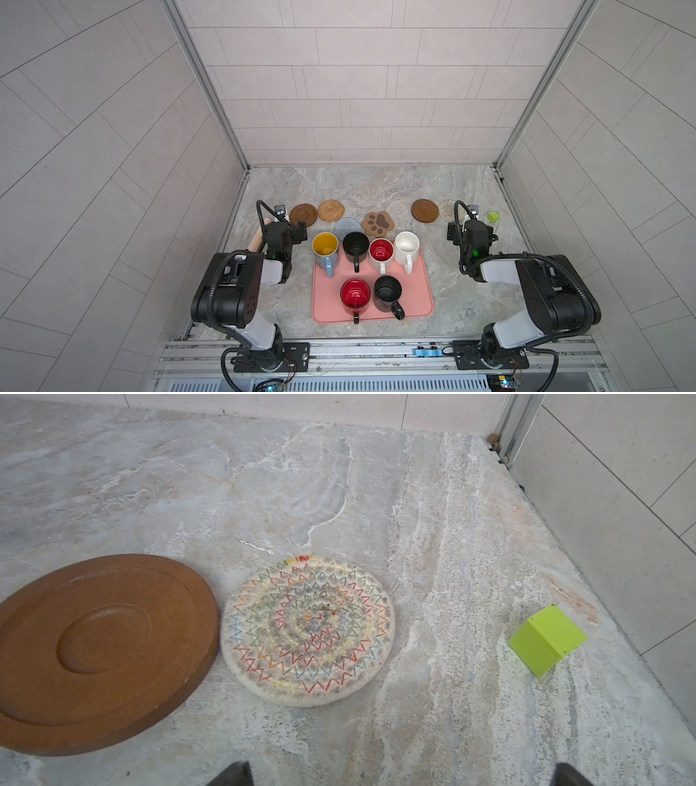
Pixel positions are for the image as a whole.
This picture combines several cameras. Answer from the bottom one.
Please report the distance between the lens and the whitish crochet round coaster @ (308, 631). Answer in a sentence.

The whitish crochet round coaster @ (308, 631) has a depth from the camera of 7.7 inches.

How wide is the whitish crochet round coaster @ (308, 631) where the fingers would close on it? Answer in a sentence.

The real-world width of the whitish crochet round coaster @ (308, 631) is close to 4.1 inches.

